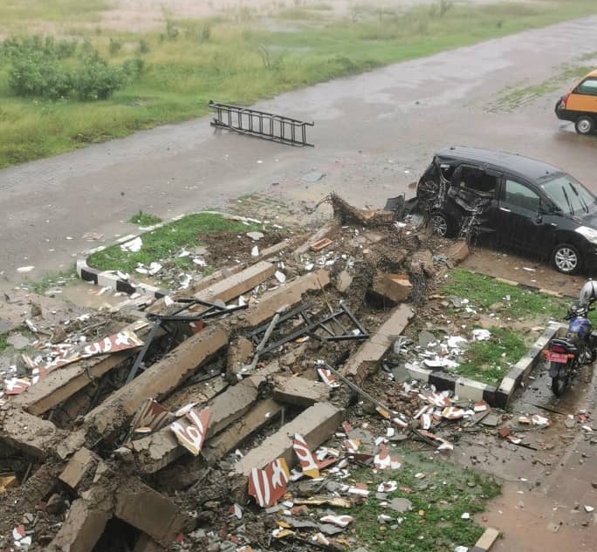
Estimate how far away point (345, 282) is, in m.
11.547
